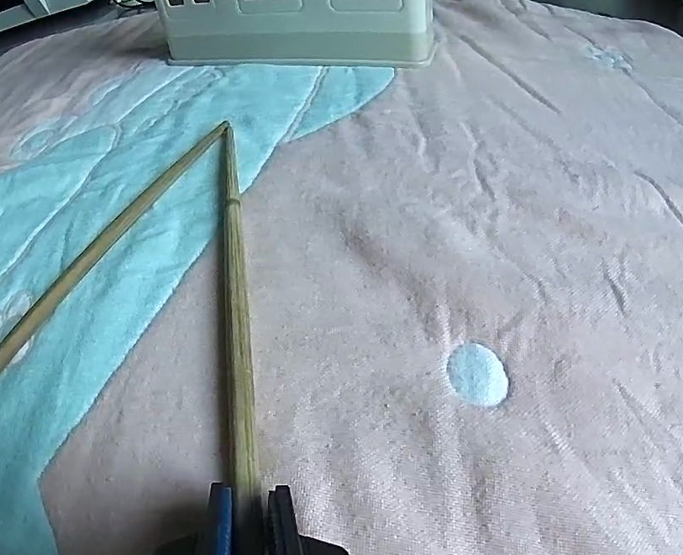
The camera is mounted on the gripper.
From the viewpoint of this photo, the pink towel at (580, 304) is 16.5 cm away.
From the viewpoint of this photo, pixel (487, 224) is 19.5 cm away.
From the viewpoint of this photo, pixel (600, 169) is 22.5 cm away.
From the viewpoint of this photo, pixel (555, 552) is 10.8 cm away.
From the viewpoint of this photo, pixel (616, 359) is 14.9 cm away.
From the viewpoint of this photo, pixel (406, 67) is 31.1 cm away.
